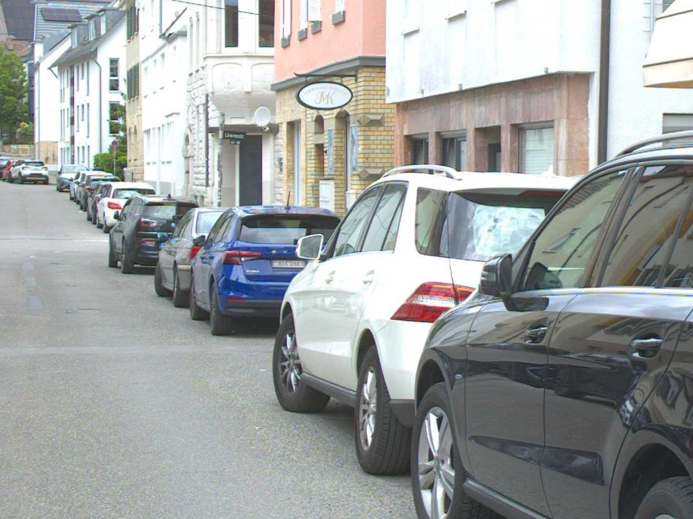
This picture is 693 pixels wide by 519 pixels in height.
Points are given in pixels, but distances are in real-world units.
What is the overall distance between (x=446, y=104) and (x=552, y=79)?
5241 millimetres

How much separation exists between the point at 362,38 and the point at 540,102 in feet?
38.2

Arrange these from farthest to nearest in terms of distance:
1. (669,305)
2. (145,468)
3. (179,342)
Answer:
(179,342)
(145,468)
(669,305)

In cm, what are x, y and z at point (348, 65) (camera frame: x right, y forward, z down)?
(3, 3348, -361)

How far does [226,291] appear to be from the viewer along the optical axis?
20132mm

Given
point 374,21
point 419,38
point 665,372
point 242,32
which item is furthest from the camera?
point 242,32

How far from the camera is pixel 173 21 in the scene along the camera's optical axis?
76704mm

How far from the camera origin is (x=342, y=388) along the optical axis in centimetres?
1133

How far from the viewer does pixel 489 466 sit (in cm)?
732

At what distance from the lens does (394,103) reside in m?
31.2

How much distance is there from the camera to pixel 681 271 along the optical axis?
563 cm

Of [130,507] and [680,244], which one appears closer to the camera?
[680,244]

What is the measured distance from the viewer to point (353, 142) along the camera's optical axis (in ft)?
111

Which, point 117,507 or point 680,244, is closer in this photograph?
point 680,244

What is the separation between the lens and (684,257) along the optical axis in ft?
18.1

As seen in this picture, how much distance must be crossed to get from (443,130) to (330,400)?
13808 millimetres

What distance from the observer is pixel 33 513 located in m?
8.87

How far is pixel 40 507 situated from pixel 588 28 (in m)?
11.7

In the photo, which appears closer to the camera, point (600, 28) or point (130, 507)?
point (130, 507)

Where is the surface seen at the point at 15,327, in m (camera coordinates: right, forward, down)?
(-3.87, 21.09, 0.79)

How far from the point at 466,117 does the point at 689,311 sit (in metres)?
19.5

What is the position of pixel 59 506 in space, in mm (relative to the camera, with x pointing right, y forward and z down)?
(-1449, 9099, 1238)

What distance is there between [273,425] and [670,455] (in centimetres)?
741
